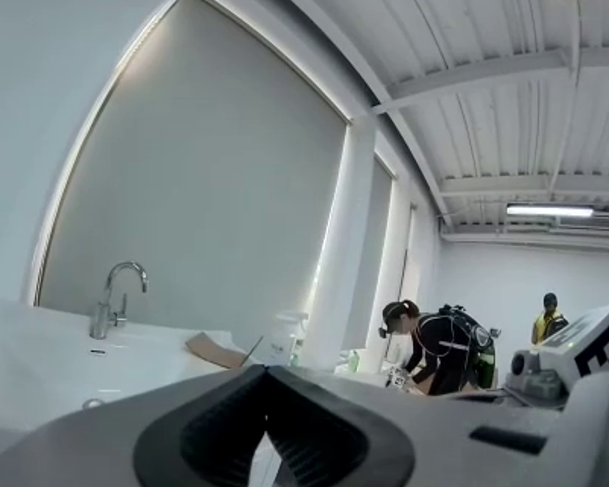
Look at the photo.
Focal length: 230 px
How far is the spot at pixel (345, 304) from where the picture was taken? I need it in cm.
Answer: about 167cm
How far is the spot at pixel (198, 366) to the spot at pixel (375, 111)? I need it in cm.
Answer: about 229cm
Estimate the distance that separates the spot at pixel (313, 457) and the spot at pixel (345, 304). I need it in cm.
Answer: about 169cm
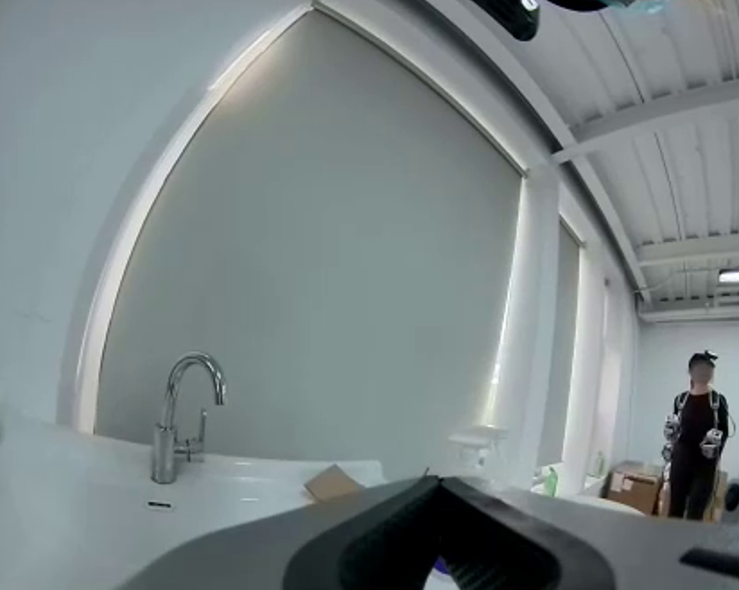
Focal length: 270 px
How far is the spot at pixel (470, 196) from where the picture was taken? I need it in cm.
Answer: about 132cm
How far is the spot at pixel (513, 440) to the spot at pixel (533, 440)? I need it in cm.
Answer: about 14cm
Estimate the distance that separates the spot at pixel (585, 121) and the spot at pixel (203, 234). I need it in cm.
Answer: about 224cm
